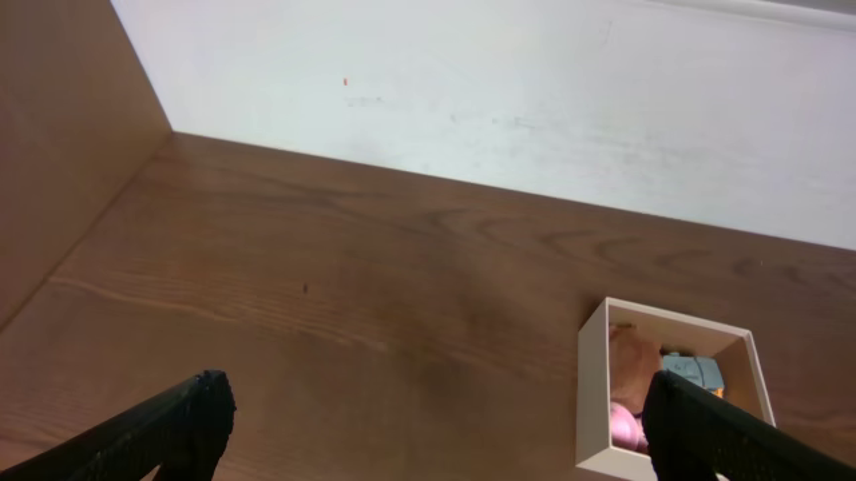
Operator: Using the wrist camera's axes, express the position of the box at x=717, y=341 relative to the brown plush toy at x=634, y=352 as left/right, up/down and forward/back distances. I need it in cm. Positive means right and up and forward.
Robot: +12.6, +0.4, +3.5
Operator: If the gripper fingers can only open to 4.5 cm, is the brown plush toy too wide to fit between them?
Robot: yep
